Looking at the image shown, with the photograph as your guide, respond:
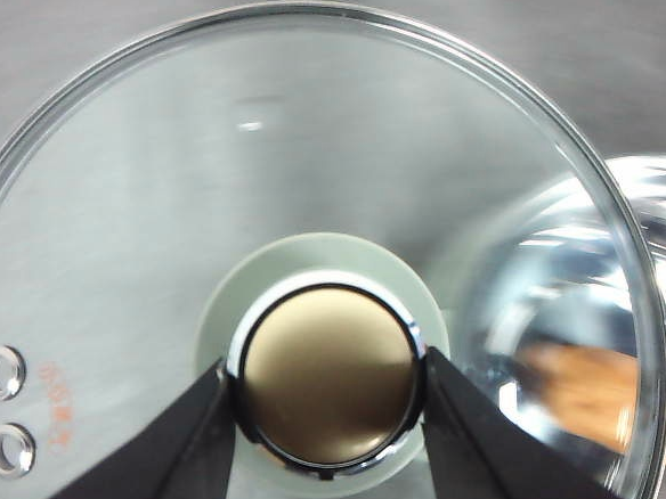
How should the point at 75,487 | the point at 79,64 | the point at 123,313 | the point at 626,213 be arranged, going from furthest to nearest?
1. the point at 79,64
2. the point at 123,313
3. the point at 626,213
4. the point at 75,487

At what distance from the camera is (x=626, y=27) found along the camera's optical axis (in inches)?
16.20

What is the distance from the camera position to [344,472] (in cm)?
9.1

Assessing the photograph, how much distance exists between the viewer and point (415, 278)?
133 millimetres

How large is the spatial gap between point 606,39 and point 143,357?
1.417ft

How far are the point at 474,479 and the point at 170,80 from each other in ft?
1.321

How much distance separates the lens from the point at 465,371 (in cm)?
32.0

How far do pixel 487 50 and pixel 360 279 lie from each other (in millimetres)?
369

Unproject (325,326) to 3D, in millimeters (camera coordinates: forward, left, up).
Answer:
(96, 1, -14)

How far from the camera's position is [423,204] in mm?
395

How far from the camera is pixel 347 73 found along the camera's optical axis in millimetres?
411

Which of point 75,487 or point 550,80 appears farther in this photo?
point 550,80

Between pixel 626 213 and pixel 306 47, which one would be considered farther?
pixel 306 47

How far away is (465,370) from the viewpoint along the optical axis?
0.320m

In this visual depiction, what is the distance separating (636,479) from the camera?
16.7 cm

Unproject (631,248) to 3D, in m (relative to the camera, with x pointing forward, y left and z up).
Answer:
(0.167, -0.096, 0.000)

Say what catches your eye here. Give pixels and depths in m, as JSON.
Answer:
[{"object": "potato", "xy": [595, 390], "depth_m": 0.306}, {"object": "round knob", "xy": [329, 378], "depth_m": 0.094}]
